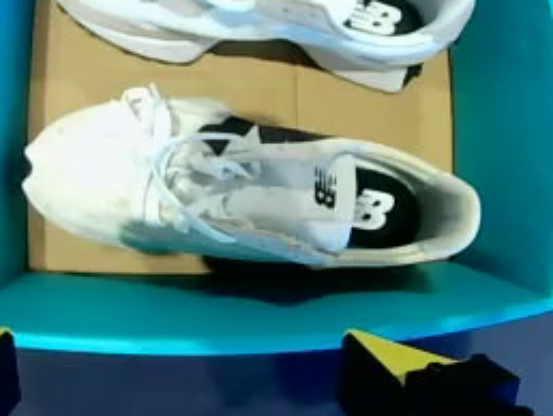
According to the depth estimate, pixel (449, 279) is 325 millimetres from the camera.
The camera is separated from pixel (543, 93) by 264 millimetres.
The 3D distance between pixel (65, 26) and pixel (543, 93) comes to 354 millimetres.
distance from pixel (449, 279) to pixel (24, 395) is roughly 358 millimetres
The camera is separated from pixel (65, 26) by 298 millimetres.
